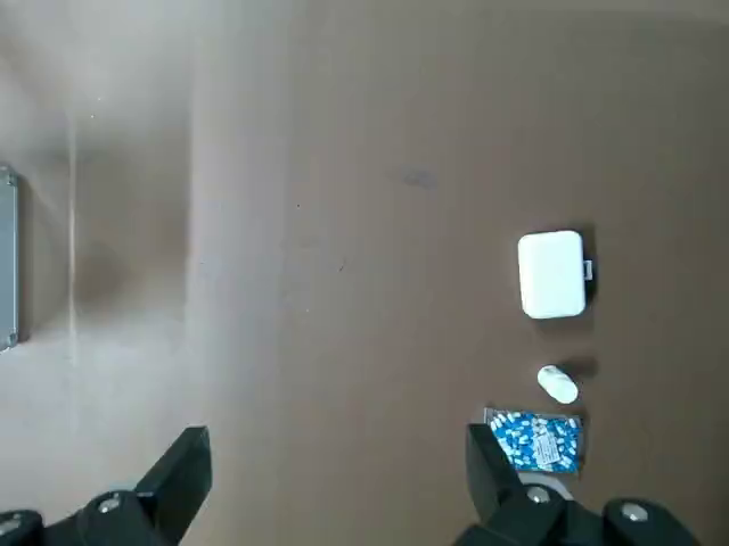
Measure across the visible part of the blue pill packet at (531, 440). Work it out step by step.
True size ~ 7.9 cm
Opposite edges: (529, 470), (534, 413)
Size in pixels = sqrt((534 - 529)**2 + (470 - 413)**2) = 57 px
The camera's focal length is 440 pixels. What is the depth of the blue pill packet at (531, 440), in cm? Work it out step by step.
Depth = focal length * true size / size in pixels = 440 * 7.9 / 57 = 61.0 cm
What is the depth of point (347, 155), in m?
0.575
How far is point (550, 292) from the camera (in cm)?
54.7
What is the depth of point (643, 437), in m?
0.604
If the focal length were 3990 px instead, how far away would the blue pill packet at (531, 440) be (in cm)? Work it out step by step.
Depth = focal length * true size / size in pixels = 3990 * 7.9 / 57 = 553.0 cm
